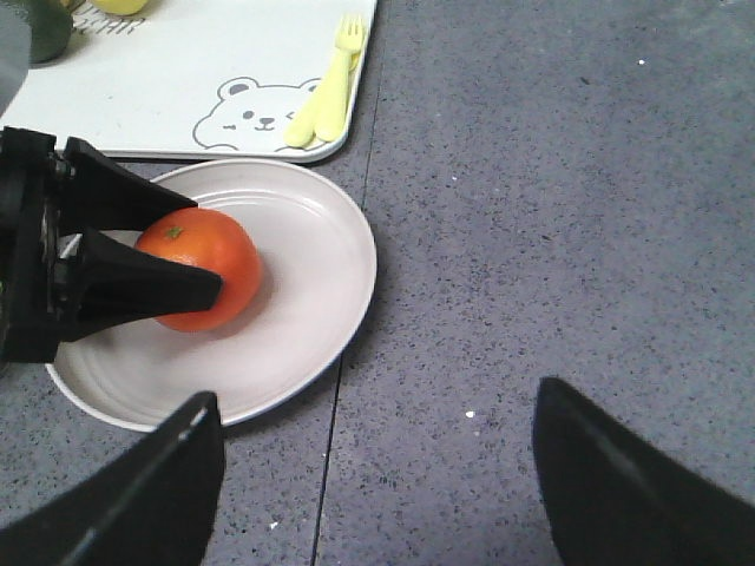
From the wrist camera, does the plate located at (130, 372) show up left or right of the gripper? left
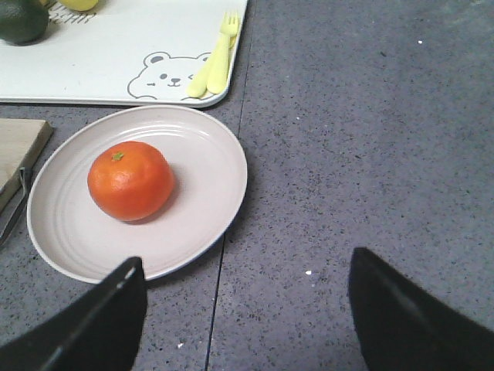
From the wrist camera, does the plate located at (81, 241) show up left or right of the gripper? left
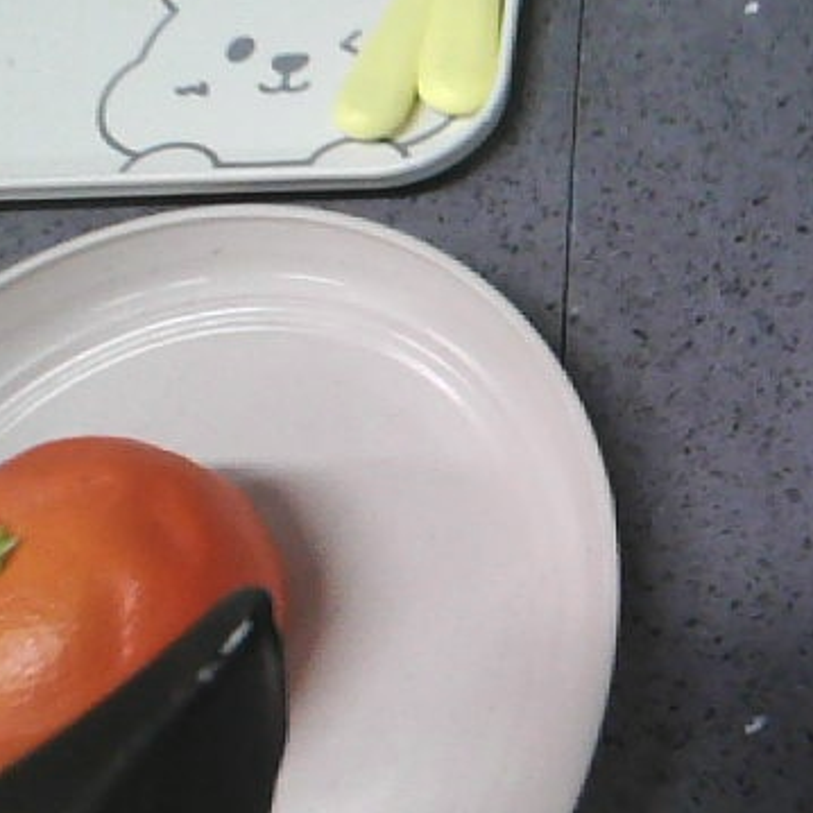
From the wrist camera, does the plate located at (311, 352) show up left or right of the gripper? left
